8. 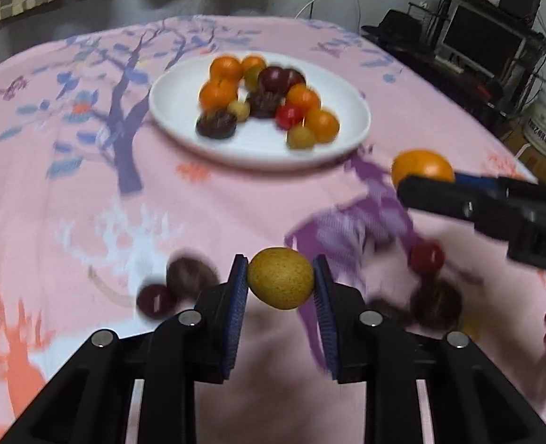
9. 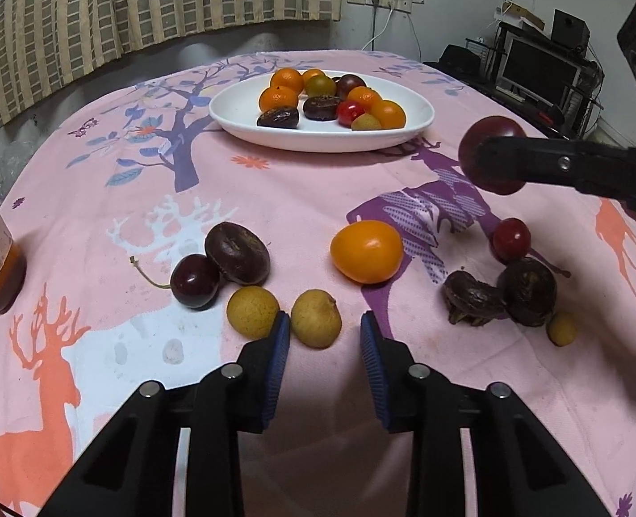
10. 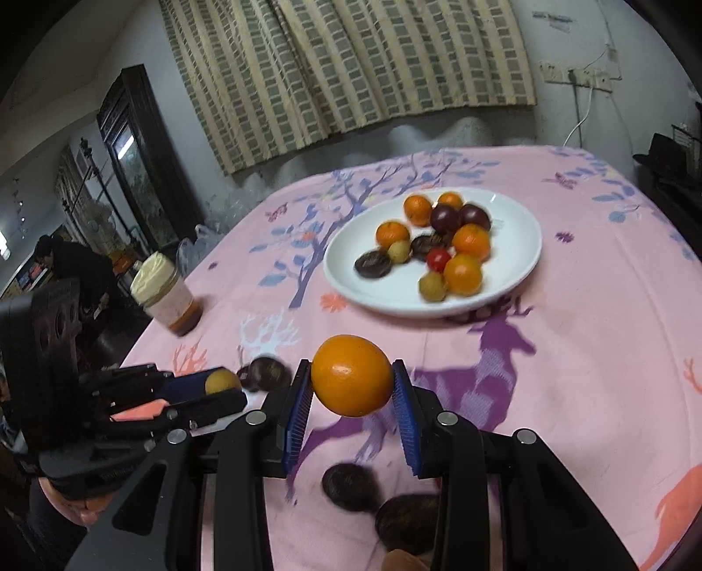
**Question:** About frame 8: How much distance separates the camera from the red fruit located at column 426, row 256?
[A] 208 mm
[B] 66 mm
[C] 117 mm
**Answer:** [A] 208 mm

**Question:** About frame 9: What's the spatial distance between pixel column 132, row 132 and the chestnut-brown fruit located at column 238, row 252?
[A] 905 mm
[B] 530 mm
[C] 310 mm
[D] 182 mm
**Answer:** [C] 310 mm

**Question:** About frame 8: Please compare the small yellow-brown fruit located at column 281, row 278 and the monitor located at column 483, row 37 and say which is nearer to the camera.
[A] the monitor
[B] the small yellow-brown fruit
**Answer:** [B] the small yellow-brown fruit

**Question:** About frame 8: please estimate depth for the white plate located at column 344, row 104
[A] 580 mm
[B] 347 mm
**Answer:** [B] 347 mm

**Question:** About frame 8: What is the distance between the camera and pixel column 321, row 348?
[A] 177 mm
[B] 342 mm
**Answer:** [A] 177 mm

